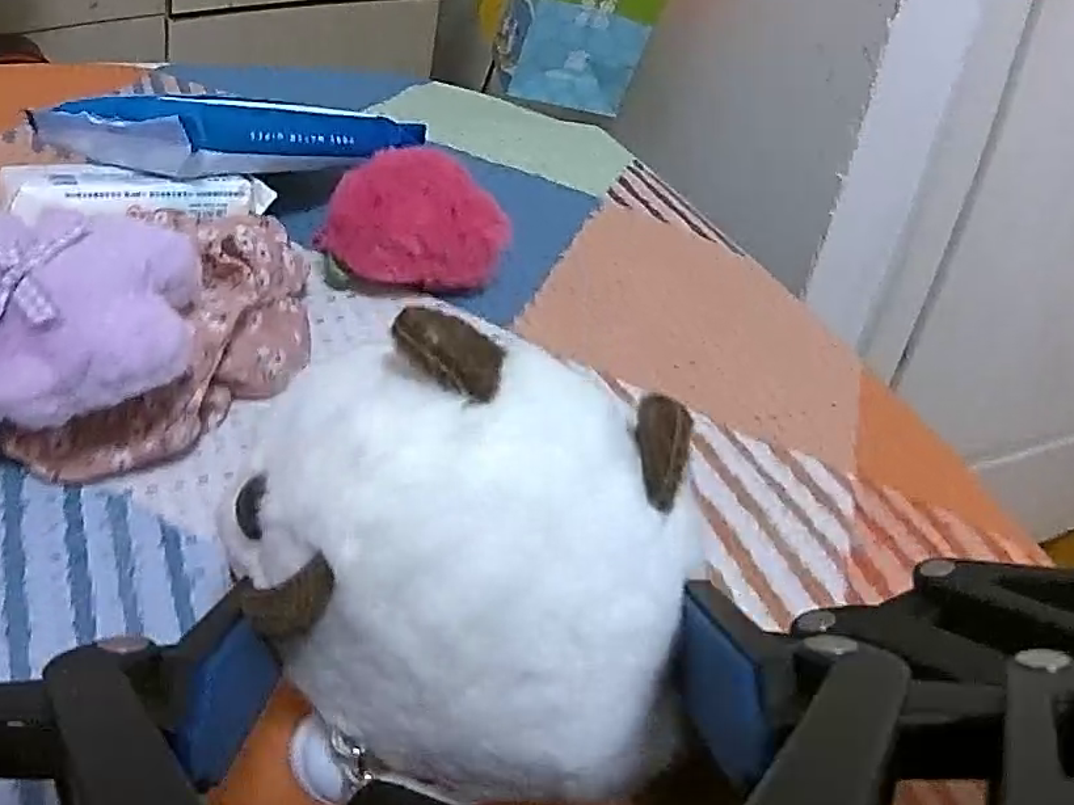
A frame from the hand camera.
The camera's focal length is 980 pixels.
Q: If the blue packet @ (x=142, y=133) slid into the pink pompom, which way would the pink pompom get knocked from the camera's view, left or right?
A: left
B: right
A: B
Q: From the camera's view, to catch the blue packet @ (x=142, y=133) before it topples sideways into the pink pompom, put the support on its right or left side?
A: right
B: left
A: A
